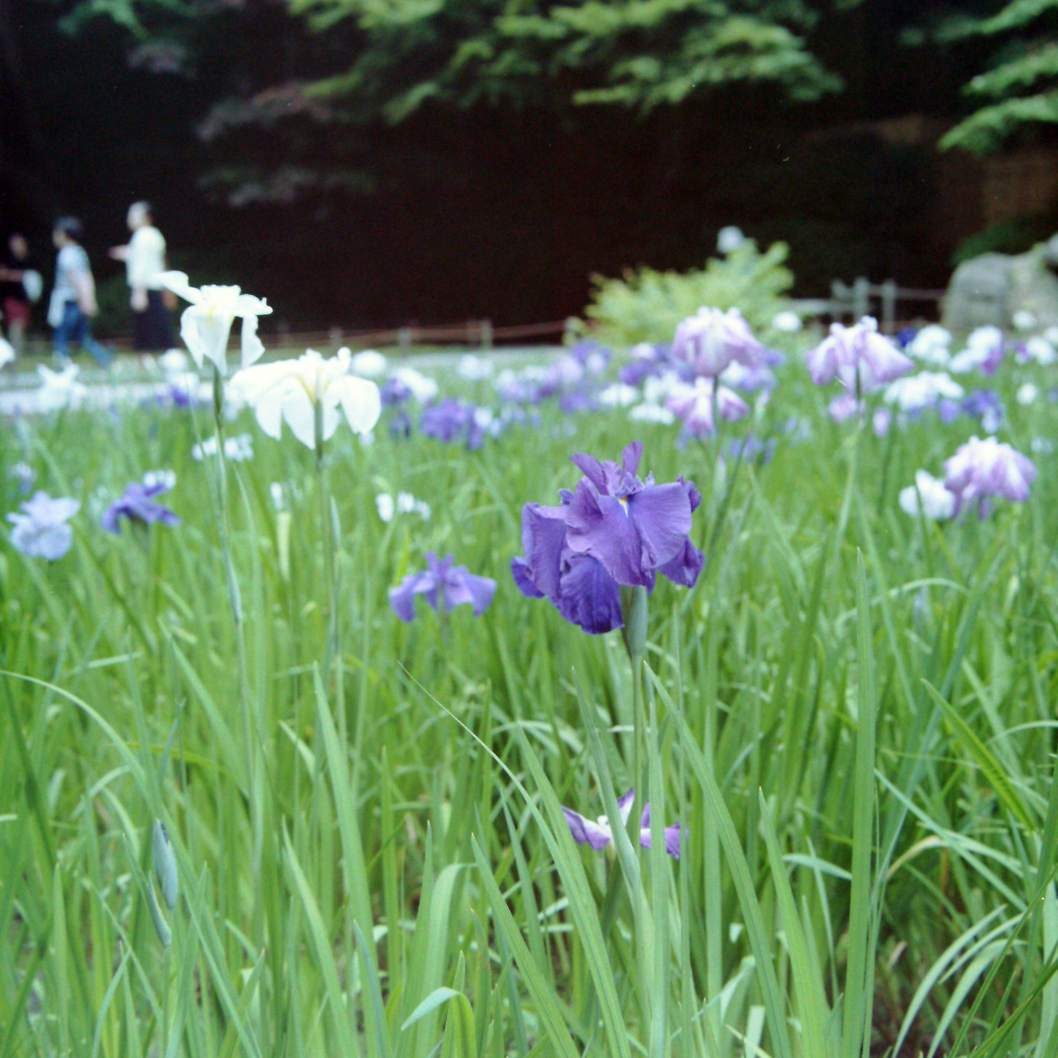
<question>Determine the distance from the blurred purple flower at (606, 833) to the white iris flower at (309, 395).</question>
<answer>Approximately 1.5 ft</answer>
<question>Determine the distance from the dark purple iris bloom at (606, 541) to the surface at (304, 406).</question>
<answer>Approximately 1.0 ft</answer>
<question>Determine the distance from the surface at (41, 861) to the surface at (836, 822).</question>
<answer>Approximately 2.4 ft</answer>
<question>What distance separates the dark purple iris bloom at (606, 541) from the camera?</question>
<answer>Approximately 4.4 ft</answer>
